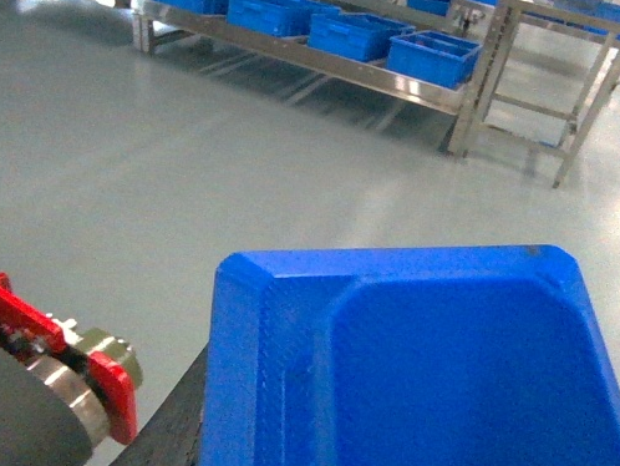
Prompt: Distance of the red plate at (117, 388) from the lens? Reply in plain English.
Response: 15.7 in, roughly.

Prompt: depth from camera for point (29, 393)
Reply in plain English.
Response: Approximately 14.2 in.

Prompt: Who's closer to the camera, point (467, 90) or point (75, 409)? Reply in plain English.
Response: Point (75, 409) is in front.

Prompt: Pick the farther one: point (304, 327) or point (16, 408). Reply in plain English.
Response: Point (16, 408) is the more distant one.

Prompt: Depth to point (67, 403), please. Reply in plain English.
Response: 14.7 in, roughly.

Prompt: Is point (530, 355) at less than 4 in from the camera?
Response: yes

